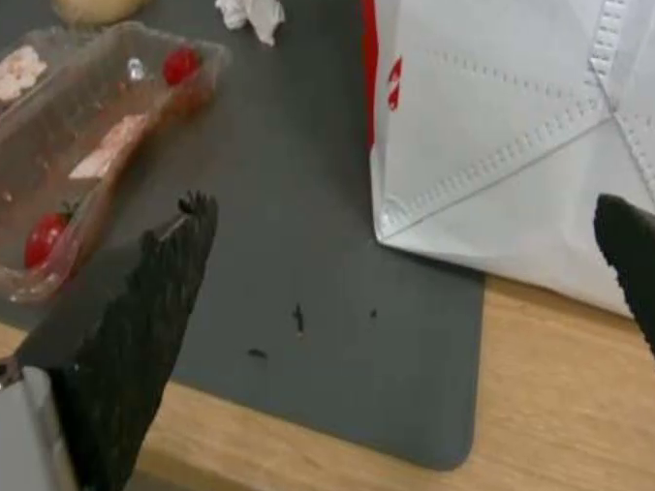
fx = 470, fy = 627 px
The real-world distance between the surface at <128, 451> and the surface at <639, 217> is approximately 11.1 cm.
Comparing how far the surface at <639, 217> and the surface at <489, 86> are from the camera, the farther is the surface at <489, 86>.
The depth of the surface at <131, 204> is 30.6 cm.
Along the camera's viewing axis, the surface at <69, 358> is 7.4 cm out.
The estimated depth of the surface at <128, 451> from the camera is 8.7 cm.
